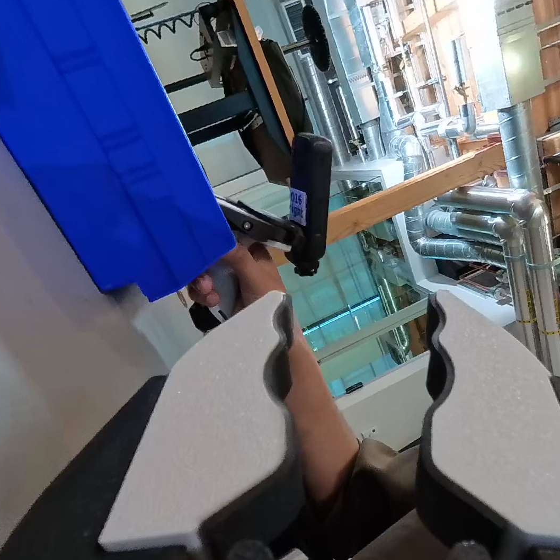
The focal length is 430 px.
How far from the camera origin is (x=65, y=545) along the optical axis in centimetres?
6.5

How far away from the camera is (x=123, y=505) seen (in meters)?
0.07

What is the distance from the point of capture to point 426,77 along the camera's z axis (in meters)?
4.52

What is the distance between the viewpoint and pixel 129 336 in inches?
13.75

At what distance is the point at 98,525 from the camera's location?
6.7 cm

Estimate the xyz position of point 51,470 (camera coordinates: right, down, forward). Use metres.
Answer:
(-0.085, 0.076, 0.182)

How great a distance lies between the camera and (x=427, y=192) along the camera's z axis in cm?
310.6

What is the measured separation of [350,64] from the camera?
511.5 centimetres

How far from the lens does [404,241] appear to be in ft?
15.30

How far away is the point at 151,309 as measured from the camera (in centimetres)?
44.9
